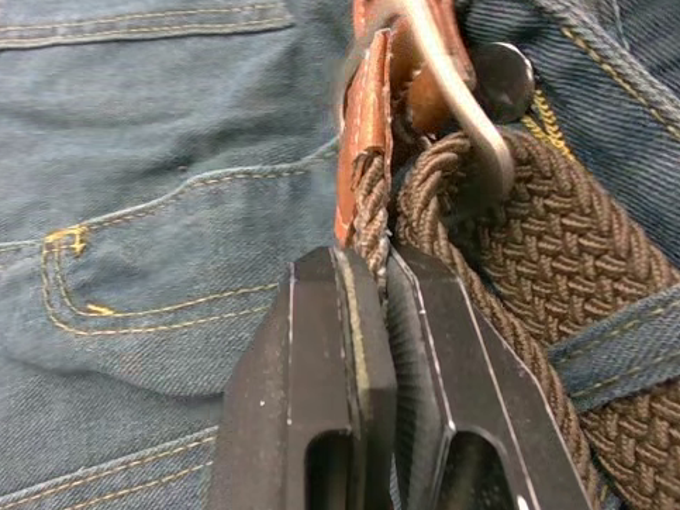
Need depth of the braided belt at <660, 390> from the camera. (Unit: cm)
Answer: 8.5 centimetres
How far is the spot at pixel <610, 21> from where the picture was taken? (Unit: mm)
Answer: 119 millimetres
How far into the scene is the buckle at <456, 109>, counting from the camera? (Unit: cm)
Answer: 9.2 centimetres
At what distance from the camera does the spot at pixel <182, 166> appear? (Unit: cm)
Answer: 16.1 centimetres
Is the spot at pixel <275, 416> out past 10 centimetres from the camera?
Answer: no
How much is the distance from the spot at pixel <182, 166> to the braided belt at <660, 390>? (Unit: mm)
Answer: 130 millimetres
